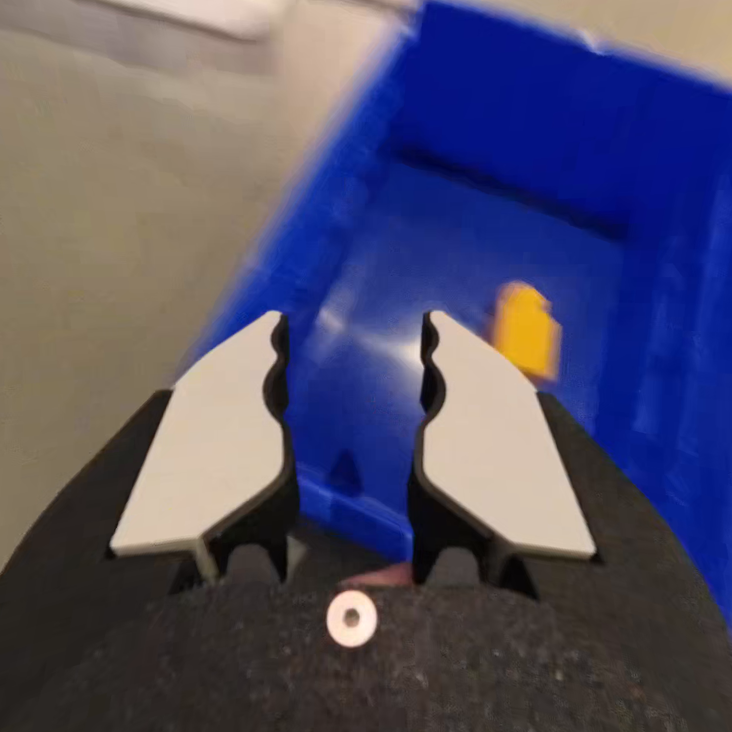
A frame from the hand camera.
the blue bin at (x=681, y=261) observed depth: 23.7 cm
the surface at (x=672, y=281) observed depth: 23.7 cm
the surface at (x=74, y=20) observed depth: 34.0 cm
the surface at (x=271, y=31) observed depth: 34.7 cm
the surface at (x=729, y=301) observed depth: 19.5 cm
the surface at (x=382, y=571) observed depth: 22.2 cm
